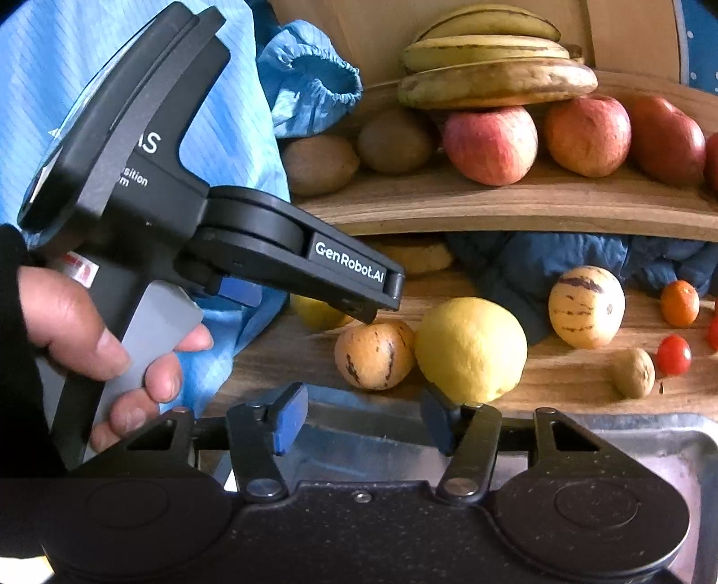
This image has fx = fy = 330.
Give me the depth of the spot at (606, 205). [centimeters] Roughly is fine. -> about 16 cm
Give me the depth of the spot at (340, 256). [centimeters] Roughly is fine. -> about 11 cm
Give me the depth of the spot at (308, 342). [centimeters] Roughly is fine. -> about 25 cm
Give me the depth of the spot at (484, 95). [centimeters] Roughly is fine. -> about 15 cm
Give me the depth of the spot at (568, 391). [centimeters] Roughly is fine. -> about 16 cm
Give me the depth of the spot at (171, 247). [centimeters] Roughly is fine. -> about 9 cm
